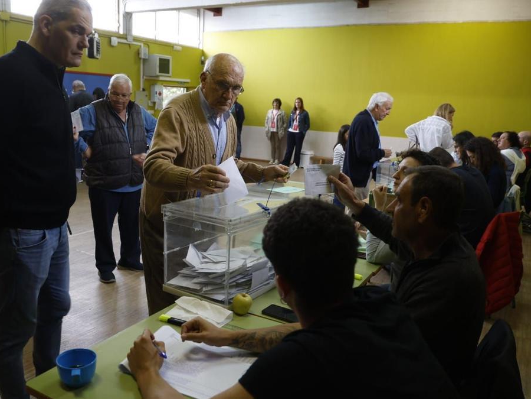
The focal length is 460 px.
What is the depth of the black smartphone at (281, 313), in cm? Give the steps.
Edges: (262, 309), (297, 320)
True span across the view: about 13.3 cm
Apparent span = sqrt((297 - 262)^2 + (320 - 309)^2) = 37 px
Depth = focal length * true span / apparent span = 460 * 13.3 / 37 = 165.4 cm
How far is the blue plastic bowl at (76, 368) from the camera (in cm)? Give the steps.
Edges: (56, 366), (96, 366)
True span across the view: about 10.7 cm
Apparent span = 96 - 56 = 40 px
Depth = focal length * true span / apparent span = 460 * 10.7 / 40 = 123.0 cm
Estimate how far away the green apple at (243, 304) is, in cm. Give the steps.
Edges: (242, 293), (242, 316)
True span across the view: about 8.3 cm
Apparent span = 316 - 293 = 23 px
Depth = focal length * true span / apparent span = 460 * 8.3 / 23 = 166.0 cm
